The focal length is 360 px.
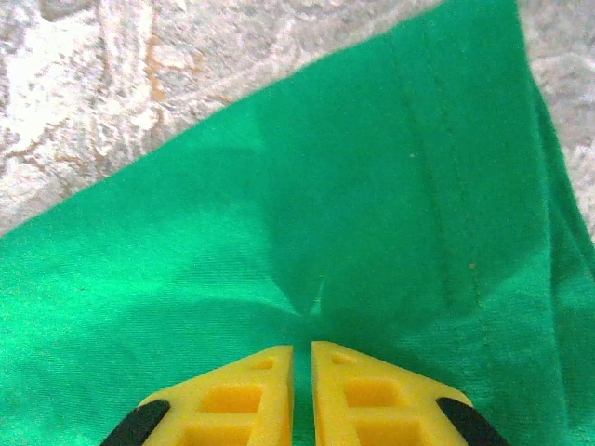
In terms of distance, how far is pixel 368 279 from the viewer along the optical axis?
94 mm

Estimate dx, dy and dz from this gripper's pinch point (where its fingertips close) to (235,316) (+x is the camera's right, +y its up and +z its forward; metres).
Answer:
(-0.020, 0.007, 0.016)

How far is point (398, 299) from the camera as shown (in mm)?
92

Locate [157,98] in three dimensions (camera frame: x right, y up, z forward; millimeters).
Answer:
(-42, 37, 107)

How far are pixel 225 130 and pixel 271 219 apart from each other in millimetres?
28

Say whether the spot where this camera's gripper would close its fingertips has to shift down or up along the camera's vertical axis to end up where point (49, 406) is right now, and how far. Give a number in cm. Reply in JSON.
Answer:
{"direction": "down", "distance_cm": 3.7}

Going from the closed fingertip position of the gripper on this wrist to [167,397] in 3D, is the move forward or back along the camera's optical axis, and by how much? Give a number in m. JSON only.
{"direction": "back", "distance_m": 0.027}

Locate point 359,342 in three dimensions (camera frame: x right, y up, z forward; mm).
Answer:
(16, -32, 96)

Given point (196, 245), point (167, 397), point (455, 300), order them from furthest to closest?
point (196, 245)
point (455, 300)
point (167, 397)

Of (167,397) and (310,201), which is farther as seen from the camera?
(310,201)

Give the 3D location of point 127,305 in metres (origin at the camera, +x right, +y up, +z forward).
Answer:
(-0.058, -0.028, 0.123)

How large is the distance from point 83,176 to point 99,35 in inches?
1.77

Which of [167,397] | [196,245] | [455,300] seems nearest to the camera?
[167,397]

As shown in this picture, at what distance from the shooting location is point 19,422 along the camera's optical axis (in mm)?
146

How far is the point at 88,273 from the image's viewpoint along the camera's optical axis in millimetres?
123

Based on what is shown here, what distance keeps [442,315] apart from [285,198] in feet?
0.163

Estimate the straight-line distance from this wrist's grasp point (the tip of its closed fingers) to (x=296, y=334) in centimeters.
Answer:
1.1

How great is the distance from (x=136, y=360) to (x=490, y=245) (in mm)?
116

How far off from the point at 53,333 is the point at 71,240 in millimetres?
42

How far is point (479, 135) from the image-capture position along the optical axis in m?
0.079

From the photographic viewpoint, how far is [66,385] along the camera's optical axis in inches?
5.48

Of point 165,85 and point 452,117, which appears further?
point 165,85

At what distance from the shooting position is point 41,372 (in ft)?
0.468

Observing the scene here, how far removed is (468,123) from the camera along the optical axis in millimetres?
79

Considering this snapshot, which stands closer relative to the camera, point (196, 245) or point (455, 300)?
point (455, 300)

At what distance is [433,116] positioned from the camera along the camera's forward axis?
3.23 inches

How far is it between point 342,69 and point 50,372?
0.154 metres
